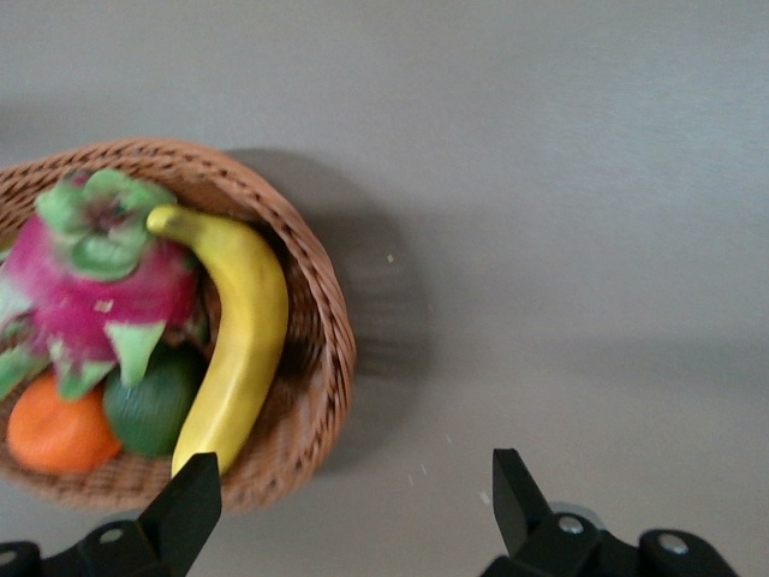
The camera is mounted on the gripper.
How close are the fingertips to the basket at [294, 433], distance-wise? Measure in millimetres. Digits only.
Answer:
148
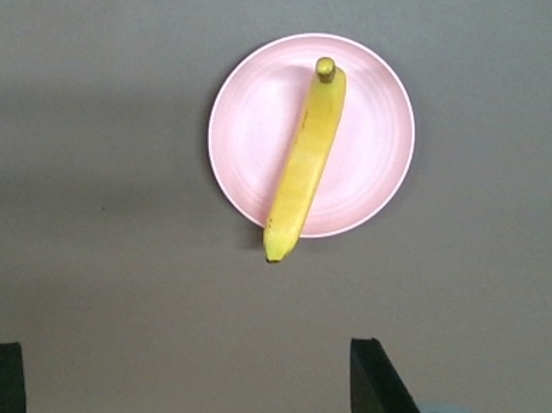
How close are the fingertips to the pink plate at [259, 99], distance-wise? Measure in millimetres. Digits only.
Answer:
387
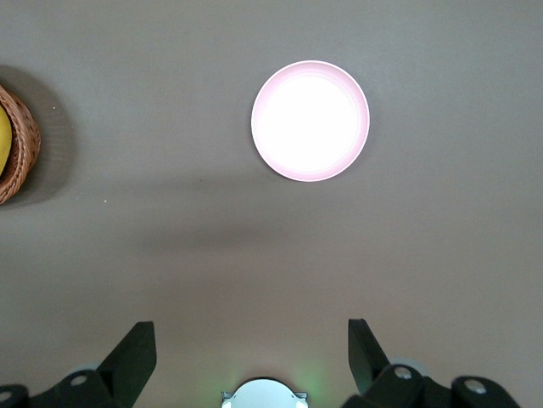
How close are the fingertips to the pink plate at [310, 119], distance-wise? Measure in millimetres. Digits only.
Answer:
449
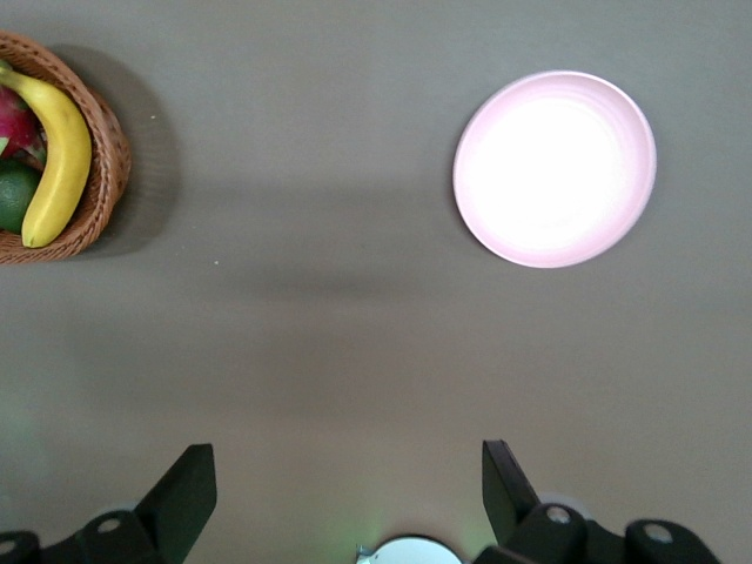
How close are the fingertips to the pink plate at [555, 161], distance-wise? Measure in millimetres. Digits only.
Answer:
409
